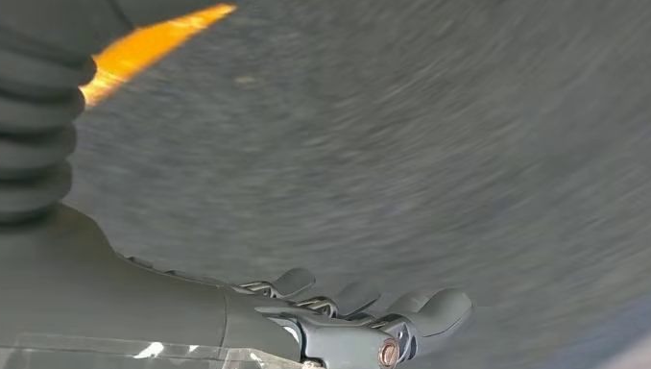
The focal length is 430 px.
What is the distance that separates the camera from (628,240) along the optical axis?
3.218 feet

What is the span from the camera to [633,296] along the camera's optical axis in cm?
100.4

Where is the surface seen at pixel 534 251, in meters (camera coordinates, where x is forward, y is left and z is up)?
(0.993, -0.499, -0.159)

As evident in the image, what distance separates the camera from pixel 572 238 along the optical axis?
98.3 centimetres

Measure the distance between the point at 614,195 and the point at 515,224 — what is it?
0.24 meters

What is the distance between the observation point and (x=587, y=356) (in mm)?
1042

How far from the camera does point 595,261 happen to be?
0.99m

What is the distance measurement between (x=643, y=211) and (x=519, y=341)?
428mm

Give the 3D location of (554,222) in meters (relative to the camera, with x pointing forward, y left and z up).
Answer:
(0.977, -0.539, -0.089)

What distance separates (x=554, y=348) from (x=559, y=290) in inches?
6.23

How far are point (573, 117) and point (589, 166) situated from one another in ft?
0.40

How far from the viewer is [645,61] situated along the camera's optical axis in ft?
2.97

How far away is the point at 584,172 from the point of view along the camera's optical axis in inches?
37.56

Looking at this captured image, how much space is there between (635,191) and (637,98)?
0.701ft

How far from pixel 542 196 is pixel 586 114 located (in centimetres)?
20.2

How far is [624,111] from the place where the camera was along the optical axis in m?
0.93

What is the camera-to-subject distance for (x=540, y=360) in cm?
104.7

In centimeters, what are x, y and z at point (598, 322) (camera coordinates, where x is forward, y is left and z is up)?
(102.3, -68.4, -34.5)
